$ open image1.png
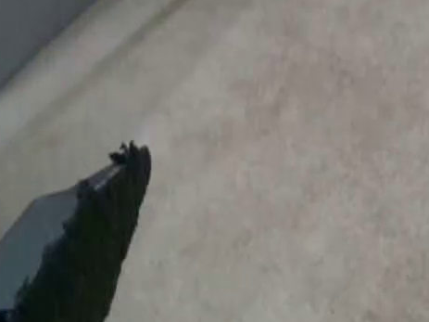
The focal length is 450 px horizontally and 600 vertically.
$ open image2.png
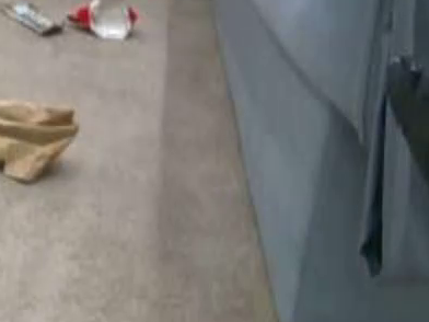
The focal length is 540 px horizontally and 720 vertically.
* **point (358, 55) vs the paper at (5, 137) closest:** Point (358, 55).
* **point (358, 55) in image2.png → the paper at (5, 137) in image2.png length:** 43.6 centimeters.
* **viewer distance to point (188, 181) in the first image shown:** 58.4 centimeters.
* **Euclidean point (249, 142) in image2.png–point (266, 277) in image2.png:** 19.3 centimeters.
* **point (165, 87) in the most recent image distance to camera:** 100.6 centimeters.
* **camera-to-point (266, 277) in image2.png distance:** 59.5 centimeters.
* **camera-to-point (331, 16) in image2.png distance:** 39.1 centimeters.
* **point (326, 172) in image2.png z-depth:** 44.9 centimeters.
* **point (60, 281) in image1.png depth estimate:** 9.0 centimeters.
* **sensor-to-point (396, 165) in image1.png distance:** 50.6 centimeters.
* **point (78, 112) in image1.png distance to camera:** 76.0 centimeters.
